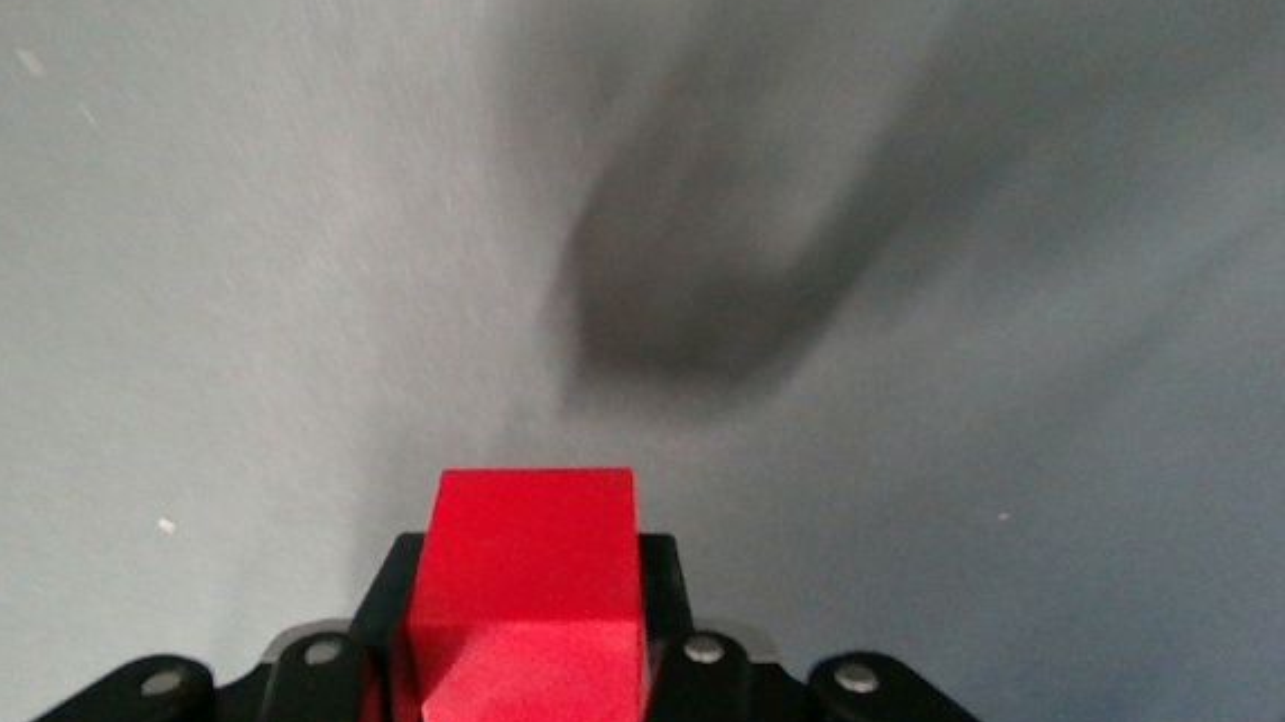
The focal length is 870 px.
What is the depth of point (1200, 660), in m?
0.214
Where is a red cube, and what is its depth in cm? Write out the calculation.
Location: (525, 613)
Endpoints: (408, 617), (642, 614)
Span in the image = √((642 − 408)² + (617 − 614)²) = 234 px
Actual span ≈ 3.4 cm
Distance from the camera = focal length × actual span / span in the image = 870 × 3.4 / 234 = 12.6 cm
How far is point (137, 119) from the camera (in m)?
0.171
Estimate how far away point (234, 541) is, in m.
0.234
